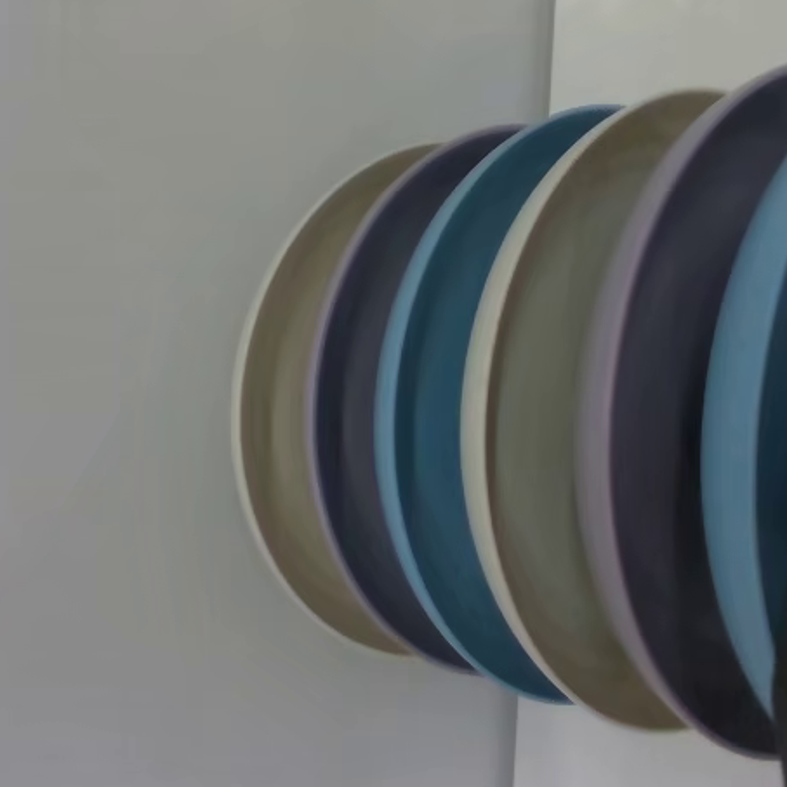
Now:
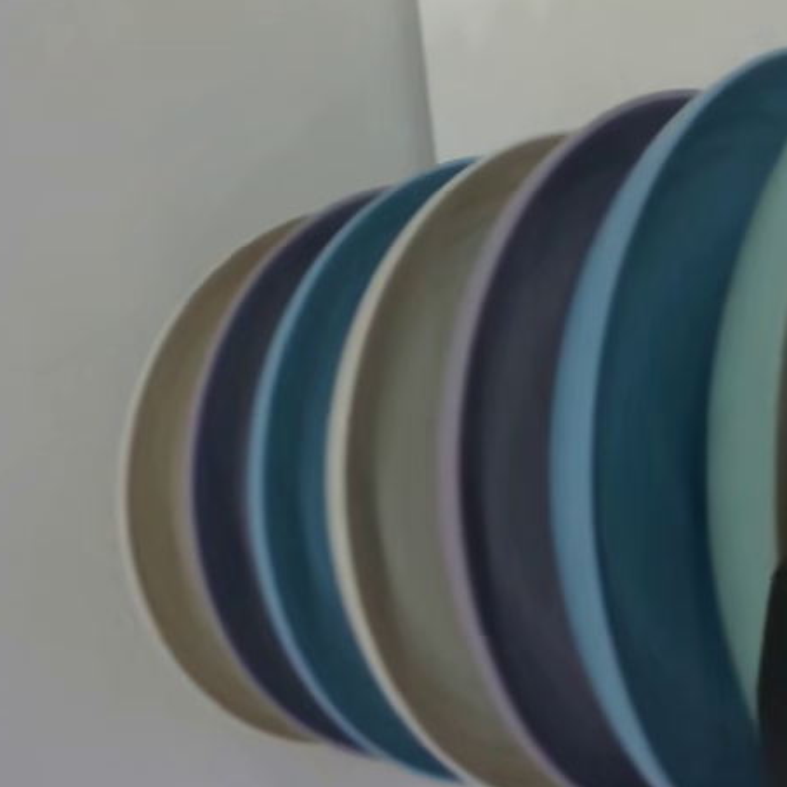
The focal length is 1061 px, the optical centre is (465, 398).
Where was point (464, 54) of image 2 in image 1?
[600, 27]
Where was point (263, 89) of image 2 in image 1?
[414, 20]
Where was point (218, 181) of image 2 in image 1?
[360, 97]
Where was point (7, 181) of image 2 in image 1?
[181, 51]
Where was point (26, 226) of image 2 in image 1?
[190, 98]
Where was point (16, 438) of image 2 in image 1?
[147, 295]
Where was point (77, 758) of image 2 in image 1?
[147, 612]
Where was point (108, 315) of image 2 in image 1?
[245, 200]
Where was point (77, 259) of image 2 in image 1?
[228, 140]
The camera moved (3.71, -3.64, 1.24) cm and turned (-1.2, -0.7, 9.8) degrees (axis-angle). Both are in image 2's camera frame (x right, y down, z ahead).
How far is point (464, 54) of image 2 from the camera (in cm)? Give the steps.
Same point in image 1: (600, 27)
Lens distortion: small
With the camera's turn undone = (600, 27) rotated by (1.2, 0.7, -9.8) degrees = (547, -17)
Parallax in x = 547 - 464 = 83 px
Pixels from centre = 547 - 465 = 82 px
Depth = (focal length * move right - pixels from centre * move ahead) / parallax = (1061 * 3.71 - 82 * 1.24) / 83 = (3936.31 - 101.68) / 83 = 3834.63 / 83 = 46.2 cm
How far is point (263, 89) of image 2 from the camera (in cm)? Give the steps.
Same point in image 1: (414, 20)
Lens distortion: small
With the camera's turn undone = (414, 20) rotated by (1.2, 0.7, -9.8) degrees = (361, 8)
Parallax in x = 361 - 263 = 98 px
Pixels from centre = 361 - 465 = -104 px
Depth = (focal length * move right - pixels from centre * move ahead) / parallax = (1061 * 3.71 - (-104) * 1.24) / 98 = (3936.31 - (-128.96)) / 98 = 4065.27 / 98 = 41.5 cm
